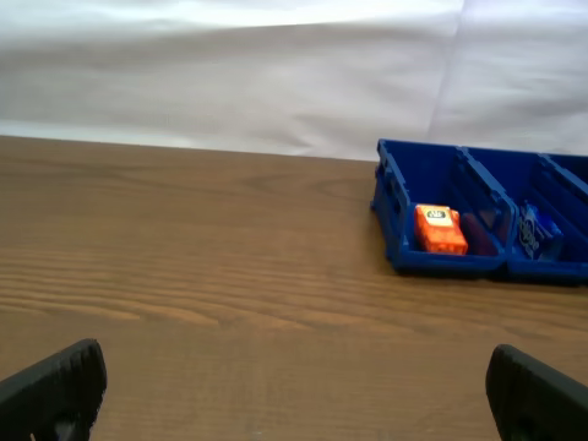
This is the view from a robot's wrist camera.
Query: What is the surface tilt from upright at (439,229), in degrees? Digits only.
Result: 76
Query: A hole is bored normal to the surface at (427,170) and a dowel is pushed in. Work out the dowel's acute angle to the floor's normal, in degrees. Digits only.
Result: 86
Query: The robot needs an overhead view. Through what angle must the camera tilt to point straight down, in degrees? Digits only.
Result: 58
